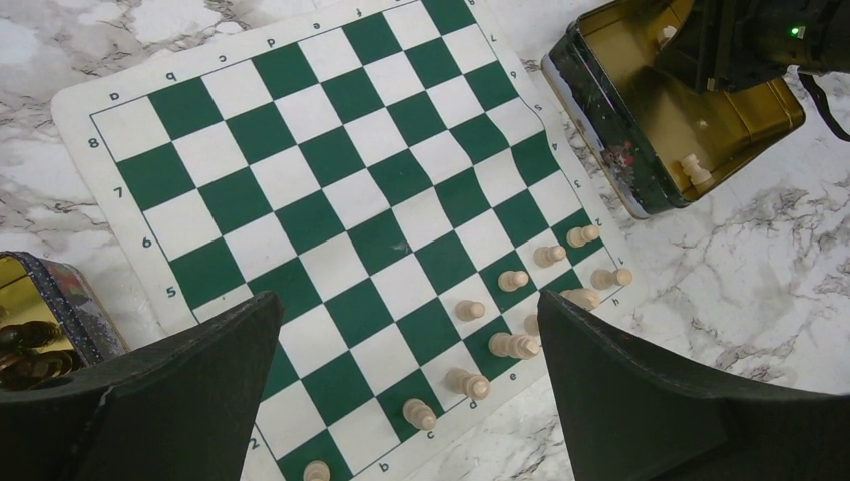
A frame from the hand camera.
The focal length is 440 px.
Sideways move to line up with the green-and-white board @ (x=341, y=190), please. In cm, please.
Left 5.5 centimeters
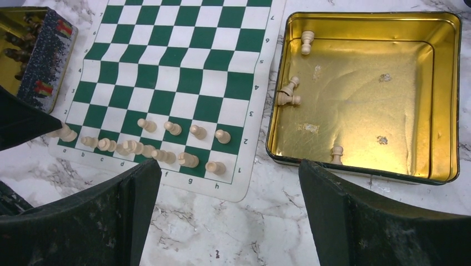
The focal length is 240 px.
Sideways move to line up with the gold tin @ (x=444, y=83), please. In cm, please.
Right 21.8 centimeters
